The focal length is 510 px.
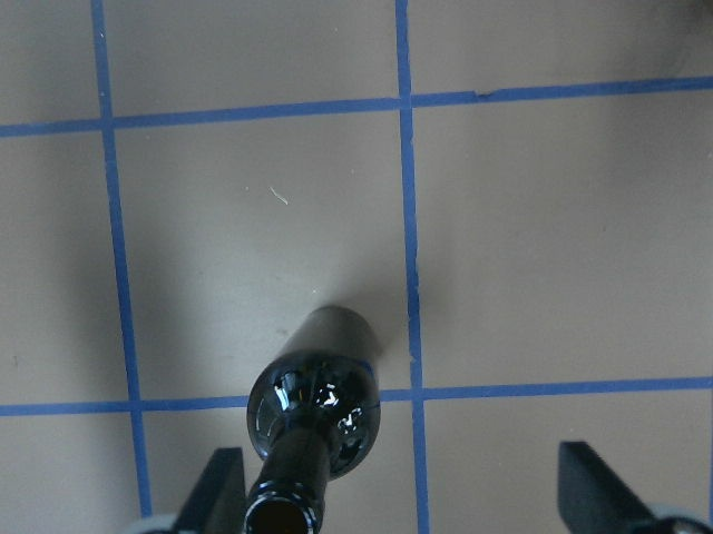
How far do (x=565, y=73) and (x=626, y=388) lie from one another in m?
0.259

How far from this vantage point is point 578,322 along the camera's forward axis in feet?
1.373

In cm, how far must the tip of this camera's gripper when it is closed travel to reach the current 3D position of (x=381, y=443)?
29.2

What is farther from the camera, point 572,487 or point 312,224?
point 312,224

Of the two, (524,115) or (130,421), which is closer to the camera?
(524,115)

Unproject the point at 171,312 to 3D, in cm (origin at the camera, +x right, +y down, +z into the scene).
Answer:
(-16.1, 4.1, 43.1)

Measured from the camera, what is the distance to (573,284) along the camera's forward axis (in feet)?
1.362

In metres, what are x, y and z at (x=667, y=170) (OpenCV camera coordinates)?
(0.239, -0.073, 0.403)

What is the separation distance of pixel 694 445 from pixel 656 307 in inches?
4.84

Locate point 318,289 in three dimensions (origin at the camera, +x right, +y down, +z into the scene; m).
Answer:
(-0.037, 0.022, 0.424)

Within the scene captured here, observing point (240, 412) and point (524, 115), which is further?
point (240, 412)

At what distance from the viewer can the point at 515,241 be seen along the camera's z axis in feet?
1.356

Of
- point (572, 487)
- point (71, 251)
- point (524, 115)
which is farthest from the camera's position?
point (71, 251)

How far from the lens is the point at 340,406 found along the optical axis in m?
0.261

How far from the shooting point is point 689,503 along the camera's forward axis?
1.415 ft

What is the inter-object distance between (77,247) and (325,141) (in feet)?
0.740

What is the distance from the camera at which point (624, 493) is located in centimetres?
11.6

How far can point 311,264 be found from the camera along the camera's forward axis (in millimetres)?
422

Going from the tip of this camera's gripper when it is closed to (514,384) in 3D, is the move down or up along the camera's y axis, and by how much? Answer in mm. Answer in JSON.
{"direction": "down", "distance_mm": 40}

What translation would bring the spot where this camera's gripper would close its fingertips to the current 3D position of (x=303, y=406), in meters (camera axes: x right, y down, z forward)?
(-0.040, 0.011, 0.097)

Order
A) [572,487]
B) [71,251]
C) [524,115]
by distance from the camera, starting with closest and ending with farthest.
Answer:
[572,487], [524,115], [71,251]

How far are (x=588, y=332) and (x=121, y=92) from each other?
424mm

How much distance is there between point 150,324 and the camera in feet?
1.421

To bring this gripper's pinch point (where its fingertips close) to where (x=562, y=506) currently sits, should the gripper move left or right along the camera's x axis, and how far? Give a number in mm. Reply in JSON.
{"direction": "right", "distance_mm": 45}

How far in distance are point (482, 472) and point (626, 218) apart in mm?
240

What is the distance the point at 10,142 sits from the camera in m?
0.421

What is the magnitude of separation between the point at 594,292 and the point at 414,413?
0.177m
